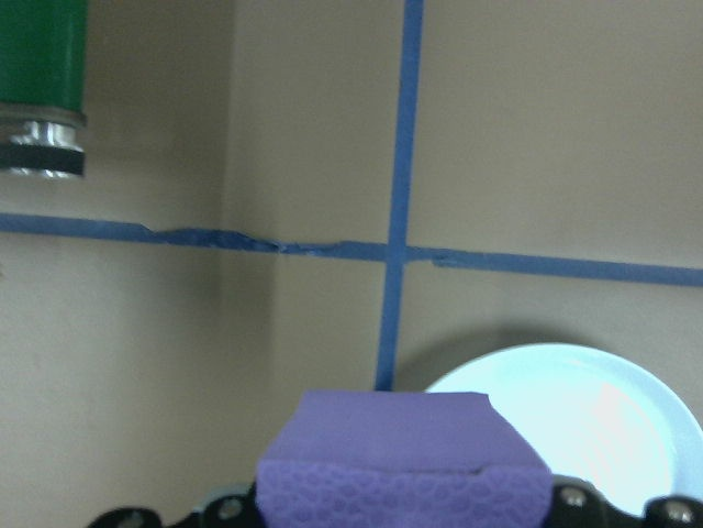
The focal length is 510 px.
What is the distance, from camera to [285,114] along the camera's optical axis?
268 millimetres

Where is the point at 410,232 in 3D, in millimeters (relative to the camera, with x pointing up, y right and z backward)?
(16, 29, -273)

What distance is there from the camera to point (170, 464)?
28.1 cm

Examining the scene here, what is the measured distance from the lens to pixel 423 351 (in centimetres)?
27.8

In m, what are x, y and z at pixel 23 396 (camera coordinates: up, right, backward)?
(-0.073, -0.182, -0.278)

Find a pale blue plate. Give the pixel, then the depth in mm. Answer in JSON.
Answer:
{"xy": [571, 422], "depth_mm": 276}

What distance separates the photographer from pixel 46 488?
0.924 ft

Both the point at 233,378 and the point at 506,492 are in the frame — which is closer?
the point at 506,492

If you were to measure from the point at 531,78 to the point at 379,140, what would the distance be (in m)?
0.09

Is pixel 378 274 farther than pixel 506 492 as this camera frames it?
Yes

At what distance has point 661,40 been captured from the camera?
268 millimetres

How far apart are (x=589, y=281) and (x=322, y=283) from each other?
14.5 cm

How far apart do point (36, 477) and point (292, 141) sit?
0.23 meters

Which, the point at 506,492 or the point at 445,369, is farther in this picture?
the point at 445,369

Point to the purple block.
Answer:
(405, 455)

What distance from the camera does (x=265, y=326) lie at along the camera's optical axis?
0.28 m

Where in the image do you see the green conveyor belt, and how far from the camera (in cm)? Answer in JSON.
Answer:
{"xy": [43, 50], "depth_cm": 20.1}

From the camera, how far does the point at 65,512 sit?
0.28 metres

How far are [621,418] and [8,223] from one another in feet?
1.14

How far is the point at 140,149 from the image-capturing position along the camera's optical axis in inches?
10.58
